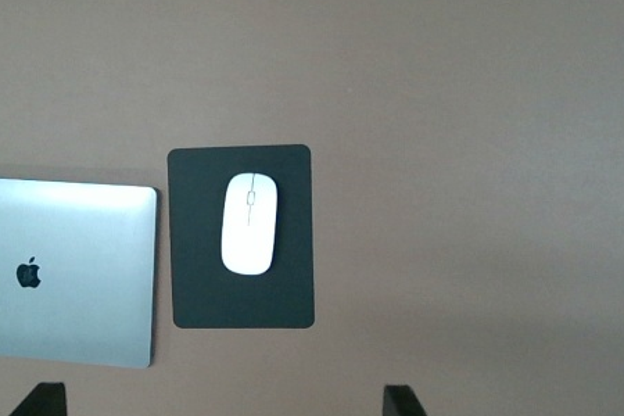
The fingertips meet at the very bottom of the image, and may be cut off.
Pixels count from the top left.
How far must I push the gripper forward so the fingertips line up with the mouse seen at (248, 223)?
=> approximately 43.6 cm
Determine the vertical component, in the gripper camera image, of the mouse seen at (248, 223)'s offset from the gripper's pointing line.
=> up: 0.8 cm
